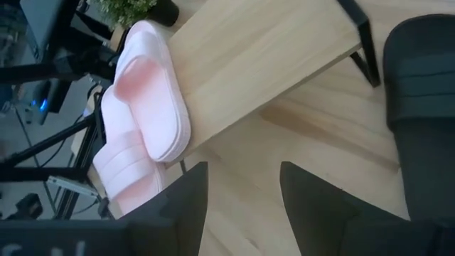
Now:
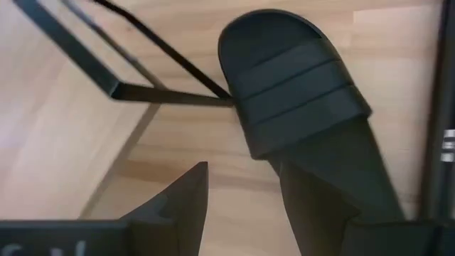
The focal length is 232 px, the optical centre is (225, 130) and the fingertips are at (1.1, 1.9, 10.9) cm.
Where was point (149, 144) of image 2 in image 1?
[294, 99]
